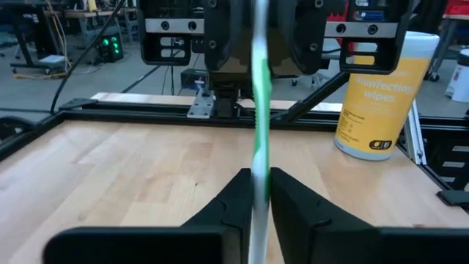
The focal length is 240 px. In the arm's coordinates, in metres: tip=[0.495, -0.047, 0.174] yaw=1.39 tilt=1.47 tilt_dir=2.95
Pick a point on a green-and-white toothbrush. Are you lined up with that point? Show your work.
Green-and-white toothbrush: at (259, 66)
Where the gripper would land if lowered vertically: (258, 175)
Gap right in the image ≈ -0.002 m
Gap up in the image ≈ 0.006 m
Image right, in the arm's axes = (cos(yaw), sin(yaw)) = (cos(1.39), sin(1.39)) = (0.180, 0.984)
Image up, in the arm's axes = (-sin(yaw), cos(yaw)) = (-0.984, 0.180)
Move = gap right × image right + gap up × image up = -0.002 × (0.180, 0.984) + 0.006 × (-0.984, 0.180) = (-0.006, -0.001) m
Target = tip + move = (0.495, -0.047) + (-0.006, -0.001) = (0.489, -0.048) m
Distance to move = √((-0.006)² + (-0.001)²) = 0.006 m
Lined up (within 0.02 m)? 0.006 < 0.02, so yes
